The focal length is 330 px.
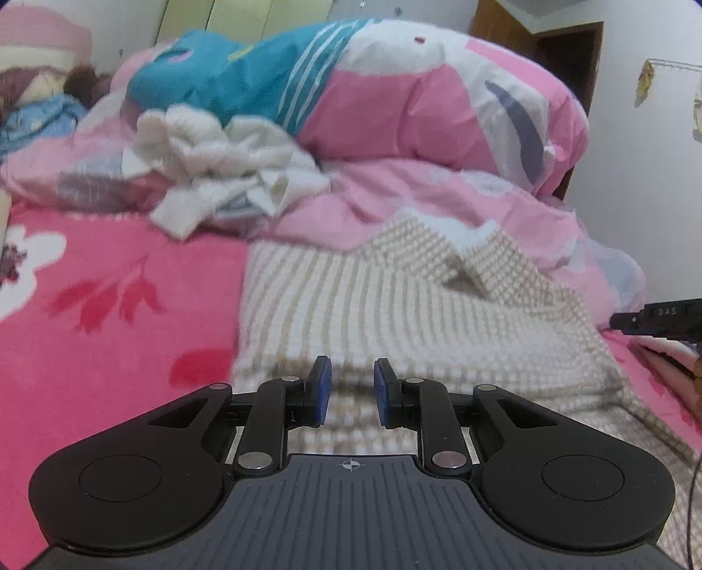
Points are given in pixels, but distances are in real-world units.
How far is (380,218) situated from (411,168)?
13.7 centimetres

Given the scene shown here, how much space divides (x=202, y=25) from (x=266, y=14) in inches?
14.54

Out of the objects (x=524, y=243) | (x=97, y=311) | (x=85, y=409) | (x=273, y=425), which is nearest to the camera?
(x=273, y=425)

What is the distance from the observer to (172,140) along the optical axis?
0.376 m

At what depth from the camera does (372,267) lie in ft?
1.132

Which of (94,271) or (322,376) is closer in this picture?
(322,376)

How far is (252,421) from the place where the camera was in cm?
7.7

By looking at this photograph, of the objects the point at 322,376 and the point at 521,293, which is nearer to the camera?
the point at 322,376

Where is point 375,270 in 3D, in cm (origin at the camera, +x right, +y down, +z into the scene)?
(2.4, -2.0, 33.9)

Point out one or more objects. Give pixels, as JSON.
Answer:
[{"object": "sweater", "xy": [395, 316]}]

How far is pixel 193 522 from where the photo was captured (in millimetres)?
41

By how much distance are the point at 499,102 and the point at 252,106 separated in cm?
44.3

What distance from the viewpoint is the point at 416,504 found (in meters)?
0.050

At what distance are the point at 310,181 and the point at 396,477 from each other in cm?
42.2

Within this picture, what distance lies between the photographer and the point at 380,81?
482mm

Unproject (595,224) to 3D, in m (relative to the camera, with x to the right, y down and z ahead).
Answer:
(1.316, -0.353, 1.403)

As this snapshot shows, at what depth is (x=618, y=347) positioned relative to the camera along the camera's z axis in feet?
1.350

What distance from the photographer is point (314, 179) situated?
44.3 centimetres
